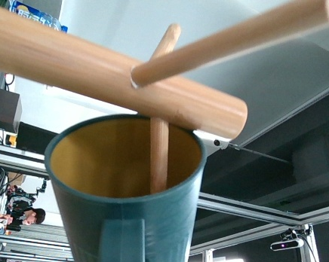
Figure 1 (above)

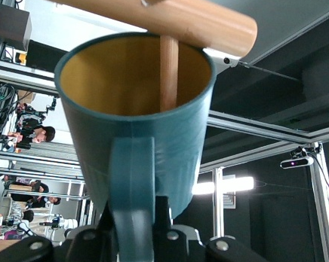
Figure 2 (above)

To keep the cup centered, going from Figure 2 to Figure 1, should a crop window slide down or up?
down

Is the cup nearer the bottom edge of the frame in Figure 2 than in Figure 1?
no

